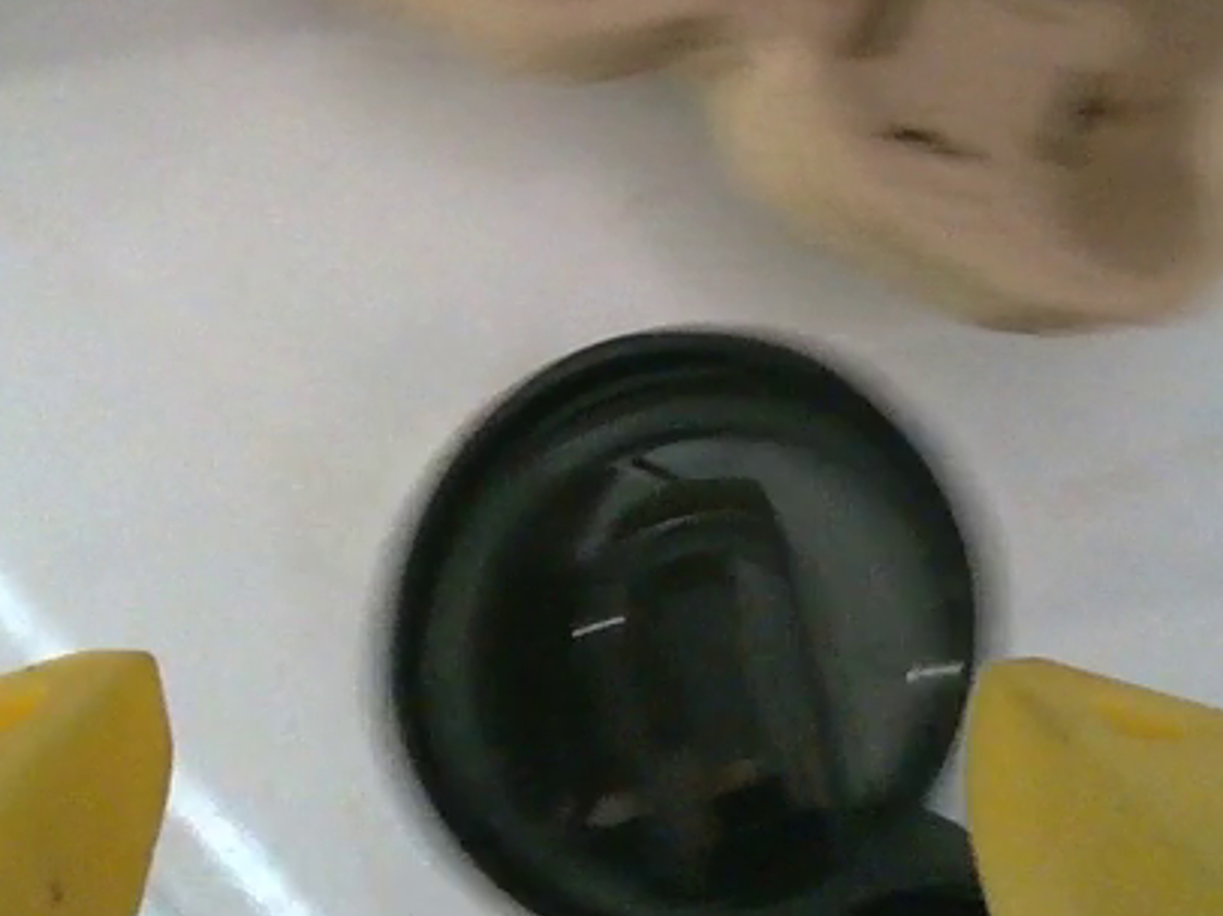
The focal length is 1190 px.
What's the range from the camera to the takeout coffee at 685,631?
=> I'd say 6.2 inches.
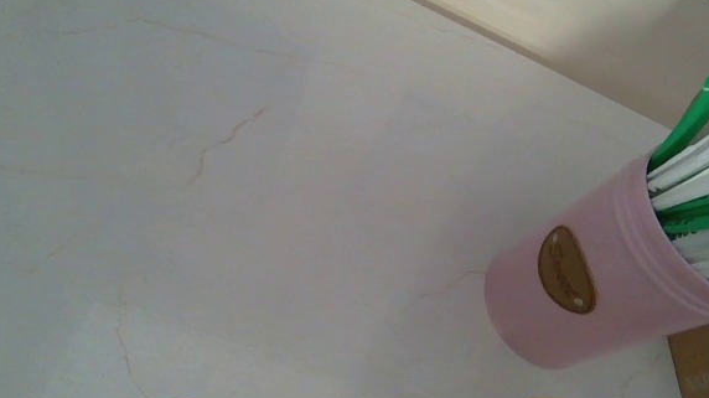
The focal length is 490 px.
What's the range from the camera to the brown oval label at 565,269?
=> I'd say 12.0 inches.
